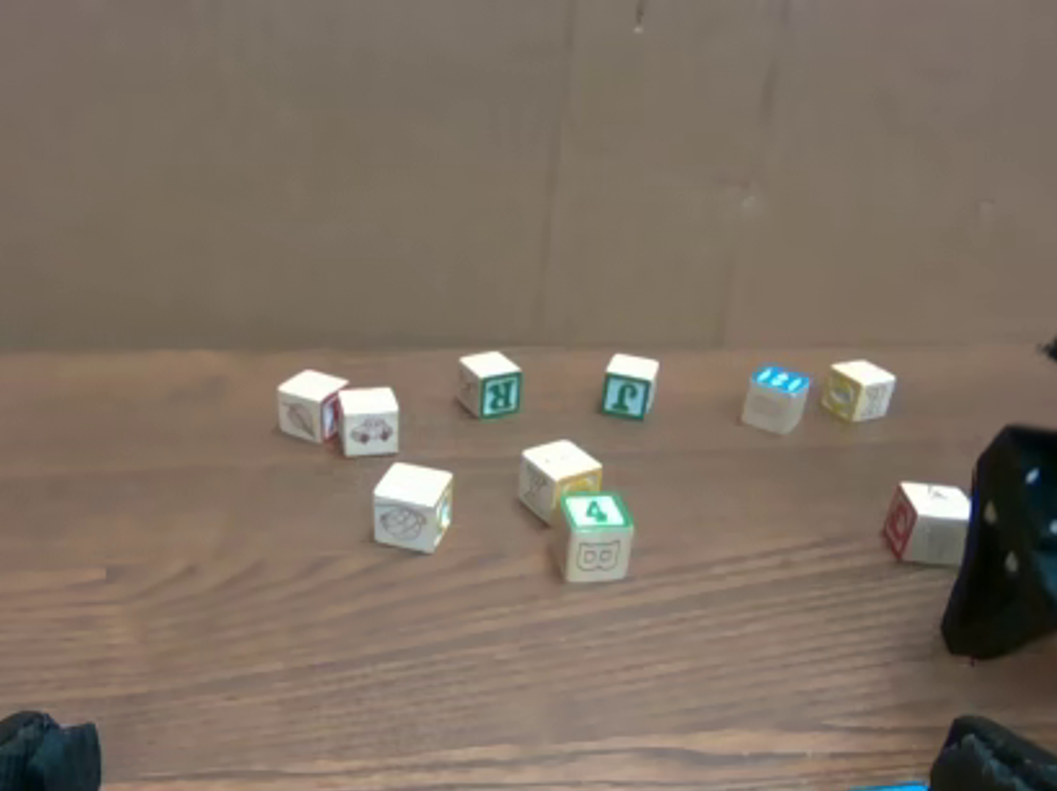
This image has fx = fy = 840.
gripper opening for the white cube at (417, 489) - 0.035 m.
